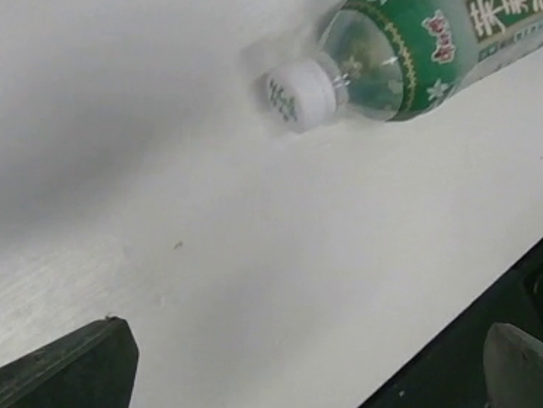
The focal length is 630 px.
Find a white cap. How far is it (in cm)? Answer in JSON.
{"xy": [299, 82], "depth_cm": 26.5}
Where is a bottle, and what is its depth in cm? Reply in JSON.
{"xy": [444, 22], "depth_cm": 27.4}
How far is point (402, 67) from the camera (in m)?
0.273
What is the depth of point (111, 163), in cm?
27.4
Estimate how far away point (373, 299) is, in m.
0.364
